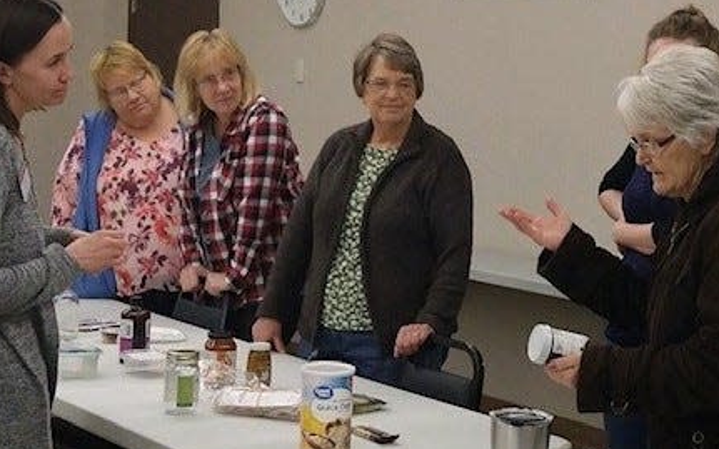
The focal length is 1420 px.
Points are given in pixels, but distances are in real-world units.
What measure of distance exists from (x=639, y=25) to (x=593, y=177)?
612mm

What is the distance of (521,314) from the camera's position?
5.90m

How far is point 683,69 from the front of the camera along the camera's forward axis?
2.20 meters

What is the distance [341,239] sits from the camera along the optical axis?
12.0ft

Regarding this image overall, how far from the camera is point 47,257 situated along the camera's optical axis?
265cm

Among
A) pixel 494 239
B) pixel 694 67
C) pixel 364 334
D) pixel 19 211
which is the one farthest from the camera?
pixel 494 239

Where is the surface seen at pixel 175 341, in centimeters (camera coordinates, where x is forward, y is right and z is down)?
(364, -47, 30)

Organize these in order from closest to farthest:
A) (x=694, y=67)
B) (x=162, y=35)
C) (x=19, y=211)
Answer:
(x=694, y=67) < (x=19, y=211) < (x=162, y=35)

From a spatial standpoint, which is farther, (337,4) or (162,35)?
(162,35)

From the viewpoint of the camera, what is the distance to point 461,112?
241 inches

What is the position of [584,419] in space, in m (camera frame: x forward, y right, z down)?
(5.69, 0.91, 0.79)

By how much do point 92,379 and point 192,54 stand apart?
1236 mm

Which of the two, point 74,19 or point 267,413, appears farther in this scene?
point 74,19

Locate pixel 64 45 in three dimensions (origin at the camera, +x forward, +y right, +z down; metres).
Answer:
(2.70, -0.56, -0.34)

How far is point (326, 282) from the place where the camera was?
12.0 feet

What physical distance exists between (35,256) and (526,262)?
3.29 metres

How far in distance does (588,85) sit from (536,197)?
0.52m

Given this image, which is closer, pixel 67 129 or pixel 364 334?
pixel 364 334

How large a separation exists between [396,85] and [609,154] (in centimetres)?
206

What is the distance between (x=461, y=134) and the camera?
6.13m

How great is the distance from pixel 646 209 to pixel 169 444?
1.36 metres

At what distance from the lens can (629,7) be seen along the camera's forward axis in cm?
537

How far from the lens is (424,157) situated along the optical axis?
364cm
